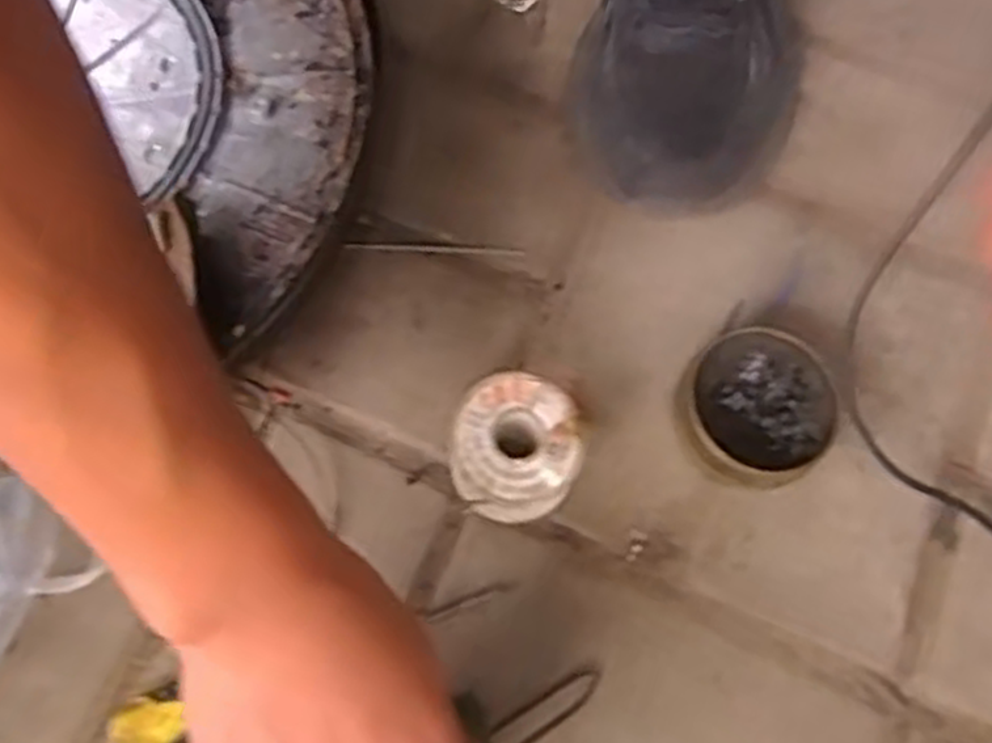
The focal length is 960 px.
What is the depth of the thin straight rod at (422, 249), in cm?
48.4
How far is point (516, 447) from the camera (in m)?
0.388
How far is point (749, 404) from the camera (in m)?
0.411
